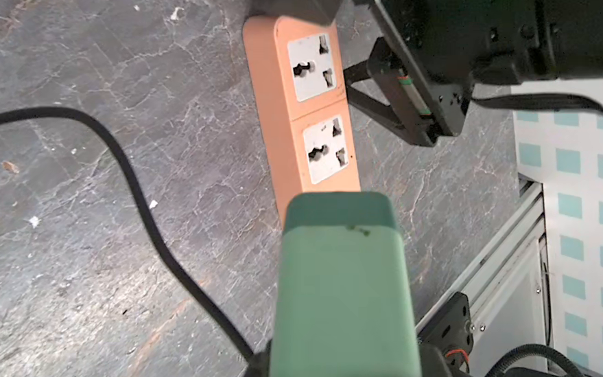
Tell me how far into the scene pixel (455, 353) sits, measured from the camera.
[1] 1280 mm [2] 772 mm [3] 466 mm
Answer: 3
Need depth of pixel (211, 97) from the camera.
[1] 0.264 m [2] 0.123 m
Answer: 1
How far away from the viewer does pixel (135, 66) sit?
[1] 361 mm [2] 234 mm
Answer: 2
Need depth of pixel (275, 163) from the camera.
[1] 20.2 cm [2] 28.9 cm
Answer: 2
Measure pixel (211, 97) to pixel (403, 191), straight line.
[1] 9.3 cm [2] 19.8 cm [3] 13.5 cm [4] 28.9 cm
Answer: 2
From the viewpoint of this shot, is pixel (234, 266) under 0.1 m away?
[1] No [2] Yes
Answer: 1
